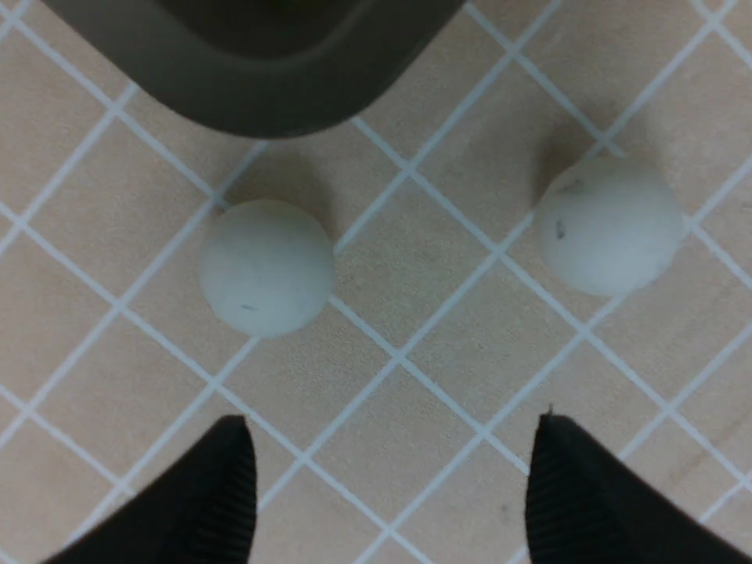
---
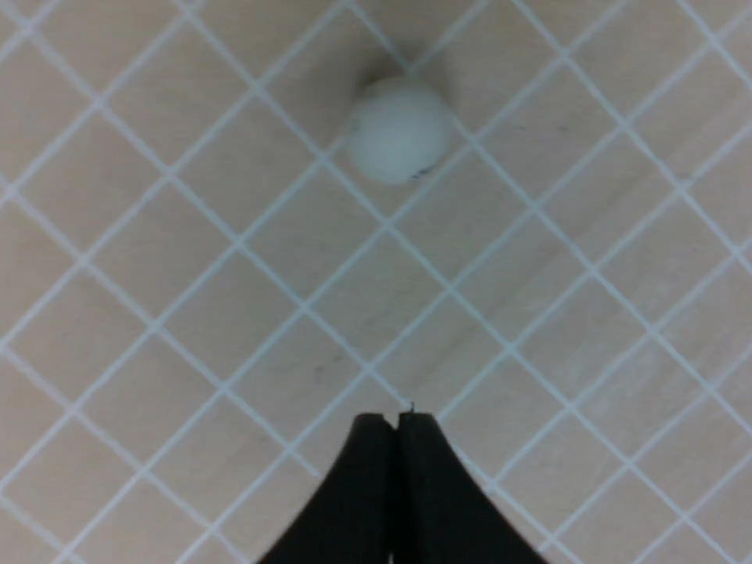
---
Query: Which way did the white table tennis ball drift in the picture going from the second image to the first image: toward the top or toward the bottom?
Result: Toward the bottom.
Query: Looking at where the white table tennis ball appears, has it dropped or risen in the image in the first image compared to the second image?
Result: Dropped.
